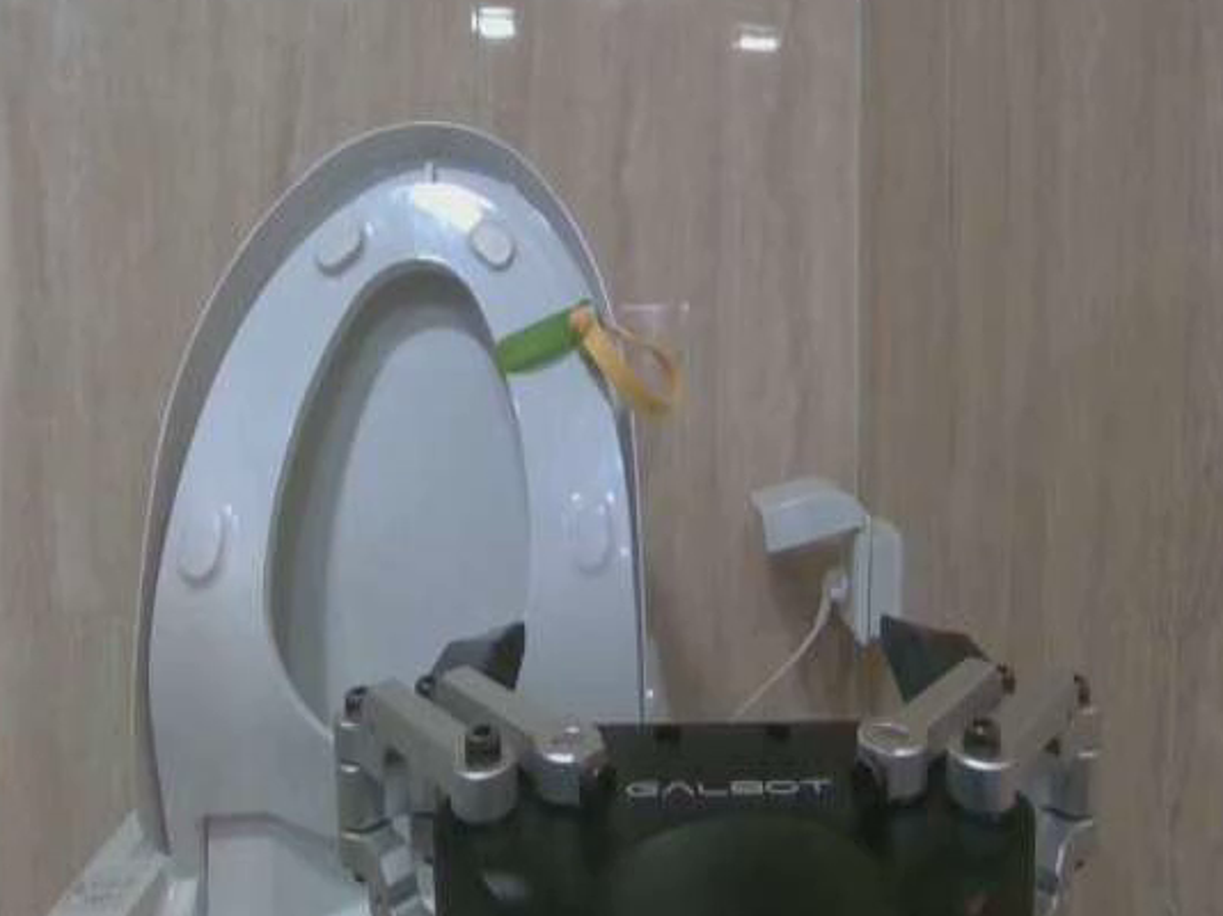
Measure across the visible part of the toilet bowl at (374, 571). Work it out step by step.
Physical span ~ 38.1 cm
Edge pixels: (150, 514), (644, 640)
Apparent span = sqrt((644 - 150)**2 + (640 - 514)**2) = 510 px
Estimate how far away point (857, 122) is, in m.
0.95
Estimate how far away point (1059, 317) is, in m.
0.54
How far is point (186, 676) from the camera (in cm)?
55.0
